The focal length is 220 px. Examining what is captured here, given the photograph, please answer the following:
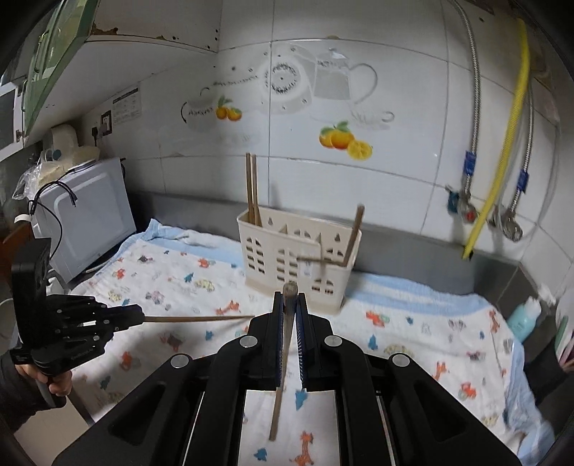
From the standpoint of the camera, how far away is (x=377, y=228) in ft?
1.348

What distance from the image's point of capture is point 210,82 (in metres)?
0.364

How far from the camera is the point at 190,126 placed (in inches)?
17.08

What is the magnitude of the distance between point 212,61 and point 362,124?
347mm

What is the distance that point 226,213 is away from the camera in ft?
1.611

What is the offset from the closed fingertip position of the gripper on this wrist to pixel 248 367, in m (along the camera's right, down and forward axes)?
(-0.014, 0.007, -0.061)

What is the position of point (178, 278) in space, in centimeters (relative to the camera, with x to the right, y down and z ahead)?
(-23.3, 7.4, 43.1)

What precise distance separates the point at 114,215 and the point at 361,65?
0.694m

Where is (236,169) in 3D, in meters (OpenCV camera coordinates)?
(-0.109, -0.165, 0.459)

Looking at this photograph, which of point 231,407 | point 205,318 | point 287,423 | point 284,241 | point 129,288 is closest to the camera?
point 231,407

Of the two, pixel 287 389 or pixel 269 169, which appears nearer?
pixel 287 389

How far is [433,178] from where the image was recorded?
0.333 metres

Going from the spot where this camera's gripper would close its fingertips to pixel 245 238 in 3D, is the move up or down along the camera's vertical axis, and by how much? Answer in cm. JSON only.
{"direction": "up", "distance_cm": 4.5}

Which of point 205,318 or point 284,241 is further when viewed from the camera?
point 205,318

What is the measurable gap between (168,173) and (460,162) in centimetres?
69.3

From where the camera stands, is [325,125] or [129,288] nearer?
[325,125]

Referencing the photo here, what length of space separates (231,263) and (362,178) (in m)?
0.327

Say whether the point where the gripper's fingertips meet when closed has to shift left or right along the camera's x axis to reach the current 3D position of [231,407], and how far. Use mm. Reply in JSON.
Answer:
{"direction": "left", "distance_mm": 16}

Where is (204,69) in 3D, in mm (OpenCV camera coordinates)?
(-181, -384, 348)

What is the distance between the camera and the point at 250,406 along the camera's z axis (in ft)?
0.753

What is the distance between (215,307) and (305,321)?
322mm

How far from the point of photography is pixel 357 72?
283 millimetres

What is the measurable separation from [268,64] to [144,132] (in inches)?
15.98

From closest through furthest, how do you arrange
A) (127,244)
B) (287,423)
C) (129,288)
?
(287,423), (129,288), (127,244)

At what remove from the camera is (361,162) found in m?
0.371

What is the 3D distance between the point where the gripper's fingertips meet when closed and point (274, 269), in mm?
237

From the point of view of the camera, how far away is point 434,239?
38.2cm
